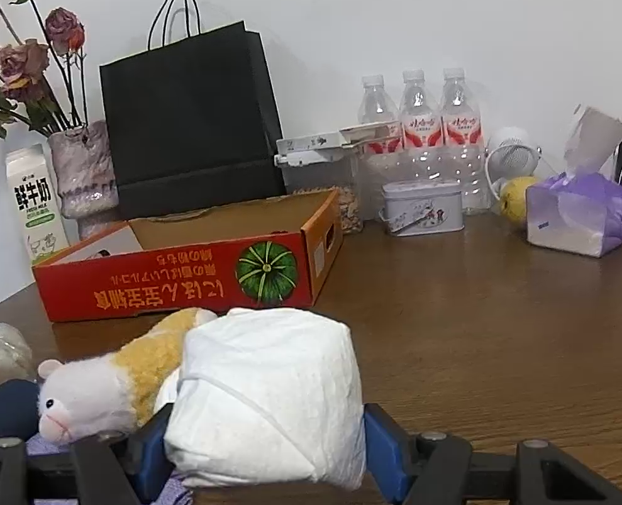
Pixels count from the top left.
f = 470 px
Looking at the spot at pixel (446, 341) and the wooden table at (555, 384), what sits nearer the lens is the wooden table at (555, 384).
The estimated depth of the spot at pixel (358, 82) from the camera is 71.2 cm.
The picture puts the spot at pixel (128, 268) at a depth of 45.1 cm.
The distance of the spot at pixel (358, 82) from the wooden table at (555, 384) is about 58.2 cm.
